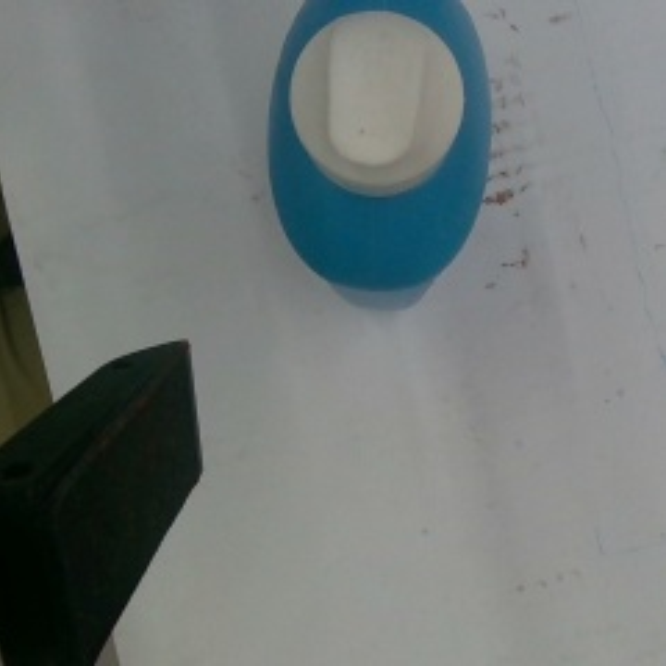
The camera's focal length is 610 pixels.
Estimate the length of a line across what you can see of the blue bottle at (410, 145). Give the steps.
Physical size ≈ 4.9 cm
Endpoints: (270, 145), (487, 145)
Size in pixels = 487 - 270 = 217 px
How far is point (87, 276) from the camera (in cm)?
29.8
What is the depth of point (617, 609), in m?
0.307
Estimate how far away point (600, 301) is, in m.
0.305
